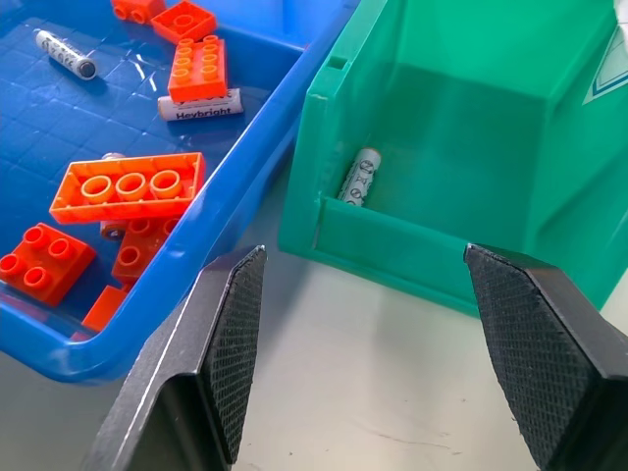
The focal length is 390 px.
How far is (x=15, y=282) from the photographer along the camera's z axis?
0.170 metres

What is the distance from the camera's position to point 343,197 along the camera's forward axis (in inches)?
7.97

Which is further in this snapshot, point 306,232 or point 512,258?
point 306,232

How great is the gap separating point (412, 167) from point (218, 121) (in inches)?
4.80

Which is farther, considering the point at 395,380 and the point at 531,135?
the point at 531,135

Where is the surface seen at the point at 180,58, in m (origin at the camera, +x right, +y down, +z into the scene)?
(-0.078, -0.107, 0.232)

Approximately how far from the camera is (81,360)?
108 millimetres

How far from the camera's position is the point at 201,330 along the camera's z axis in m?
0.064

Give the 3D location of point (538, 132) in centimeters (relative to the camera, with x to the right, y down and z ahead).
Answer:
(14.6, -6.5, 24.4)

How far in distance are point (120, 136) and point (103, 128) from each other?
1.4 cm

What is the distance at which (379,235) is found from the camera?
0.562 feet

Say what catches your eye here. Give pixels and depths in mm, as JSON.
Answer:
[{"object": "green bin", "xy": [461, 108], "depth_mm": 252}, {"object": "battery", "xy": [114, 228], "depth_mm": 188}, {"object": "orange brick", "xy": [129, 186], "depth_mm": 178}]

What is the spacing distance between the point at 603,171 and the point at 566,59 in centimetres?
11.4

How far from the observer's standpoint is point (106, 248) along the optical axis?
0.629 feet

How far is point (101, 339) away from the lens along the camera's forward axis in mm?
112

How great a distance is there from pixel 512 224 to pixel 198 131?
0.190 meters

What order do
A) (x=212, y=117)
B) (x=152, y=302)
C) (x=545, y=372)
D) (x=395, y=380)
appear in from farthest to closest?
(x=212, y=117) → (x=395, y=380) → (x=152, y=302) → (x=545, y=372)

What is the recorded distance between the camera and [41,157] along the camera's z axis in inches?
8.67
